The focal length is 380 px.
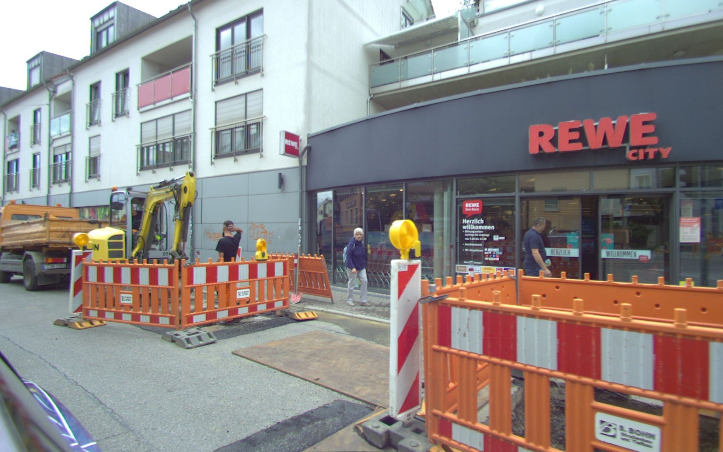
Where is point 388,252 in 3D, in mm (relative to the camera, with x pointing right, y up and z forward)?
(1029, -853, 11920)

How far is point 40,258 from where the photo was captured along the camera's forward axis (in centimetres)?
1029

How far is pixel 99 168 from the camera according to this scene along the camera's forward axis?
19.4 meters

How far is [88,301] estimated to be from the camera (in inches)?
329

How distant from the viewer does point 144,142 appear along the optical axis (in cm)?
1722

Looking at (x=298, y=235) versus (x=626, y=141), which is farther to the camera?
(x=298, y=235)

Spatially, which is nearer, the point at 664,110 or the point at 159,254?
the point at 664,110

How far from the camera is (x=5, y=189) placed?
27388mm

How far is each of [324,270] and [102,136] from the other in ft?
57.9

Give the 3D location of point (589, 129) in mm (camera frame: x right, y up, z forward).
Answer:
(4256, 1692, 6839)

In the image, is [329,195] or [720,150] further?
[329,195]

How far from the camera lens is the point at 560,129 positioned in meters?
7.06

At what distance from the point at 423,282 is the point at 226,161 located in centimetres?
857

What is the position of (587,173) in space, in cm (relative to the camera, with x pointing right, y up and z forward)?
(464, 101, 754)

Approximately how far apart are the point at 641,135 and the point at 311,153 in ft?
26.7

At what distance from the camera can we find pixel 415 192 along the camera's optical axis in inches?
560

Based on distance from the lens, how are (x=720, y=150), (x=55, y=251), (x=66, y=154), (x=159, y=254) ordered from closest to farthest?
(x=720, y=150), (x=159, y=254), (x=55, y=251), (x=66, y=154)

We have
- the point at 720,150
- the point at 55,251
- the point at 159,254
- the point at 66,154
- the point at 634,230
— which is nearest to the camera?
the point at 720,150

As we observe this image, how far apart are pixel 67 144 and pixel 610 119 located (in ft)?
85.7

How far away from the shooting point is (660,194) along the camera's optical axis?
682cm

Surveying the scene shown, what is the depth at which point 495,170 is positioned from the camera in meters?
7.89

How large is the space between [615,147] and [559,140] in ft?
3.02

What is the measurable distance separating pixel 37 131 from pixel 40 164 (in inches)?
89.2
